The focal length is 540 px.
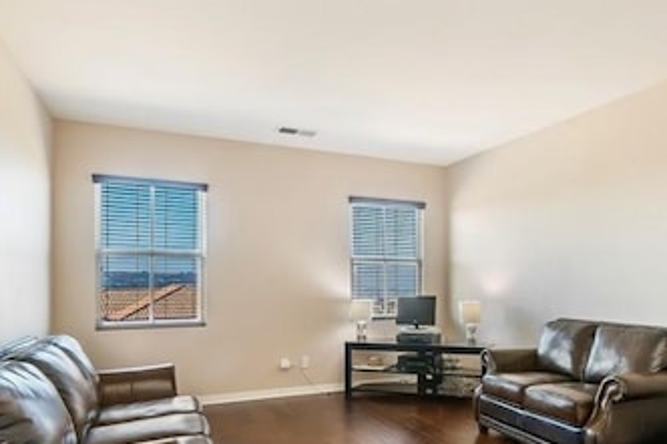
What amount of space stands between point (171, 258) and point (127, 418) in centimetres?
257

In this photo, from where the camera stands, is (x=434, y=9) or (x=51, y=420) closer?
(x=51, y=420)

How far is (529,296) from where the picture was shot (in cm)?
502

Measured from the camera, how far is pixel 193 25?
11.2 ft

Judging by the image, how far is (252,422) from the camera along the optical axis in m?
4.76

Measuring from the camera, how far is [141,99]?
4821mm

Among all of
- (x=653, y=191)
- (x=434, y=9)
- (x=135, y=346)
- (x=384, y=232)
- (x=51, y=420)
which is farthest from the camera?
(x=384, y=232)

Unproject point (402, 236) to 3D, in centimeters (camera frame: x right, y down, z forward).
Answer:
(90, 18, 657)

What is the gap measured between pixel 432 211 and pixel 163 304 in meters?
3.17

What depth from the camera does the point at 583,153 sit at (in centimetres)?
443

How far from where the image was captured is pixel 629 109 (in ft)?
13.0

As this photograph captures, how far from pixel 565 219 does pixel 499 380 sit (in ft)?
5.49

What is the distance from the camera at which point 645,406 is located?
9.76 ft

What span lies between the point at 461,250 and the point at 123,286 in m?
3.55

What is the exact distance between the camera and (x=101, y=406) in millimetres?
3780

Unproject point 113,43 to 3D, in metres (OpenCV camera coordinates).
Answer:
(-1.26, -1.05, 3.77)

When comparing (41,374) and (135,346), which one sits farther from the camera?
(135,346)

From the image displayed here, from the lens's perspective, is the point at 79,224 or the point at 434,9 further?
the point at 79,224

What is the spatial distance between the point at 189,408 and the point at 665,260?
3394 mm

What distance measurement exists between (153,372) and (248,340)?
179cm

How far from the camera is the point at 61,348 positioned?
363 centimetres

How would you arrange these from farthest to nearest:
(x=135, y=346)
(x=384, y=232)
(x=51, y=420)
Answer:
(x=384, y=232), (x=135, y=346), (x=51, y=420)

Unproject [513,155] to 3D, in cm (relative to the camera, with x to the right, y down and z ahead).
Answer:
(190, -69, 542)
